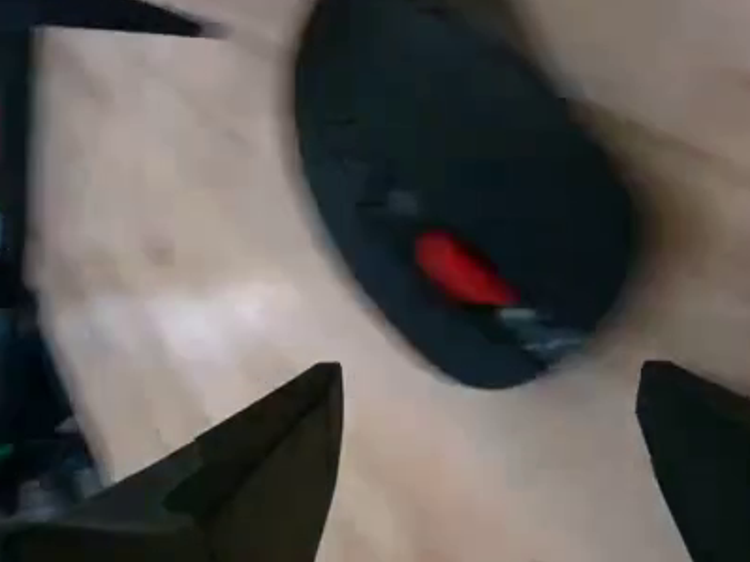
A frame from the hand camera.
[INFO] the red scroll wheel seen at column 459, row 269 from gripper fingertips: 23 mm
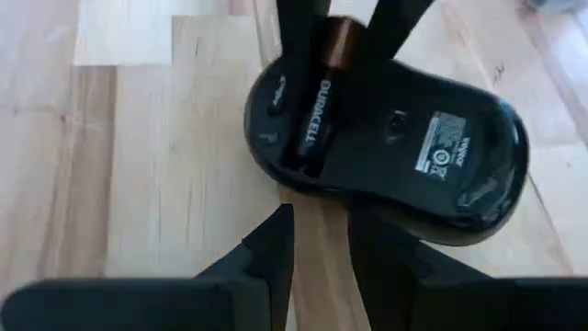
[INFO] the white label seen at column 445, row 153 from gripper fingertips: 51 mm
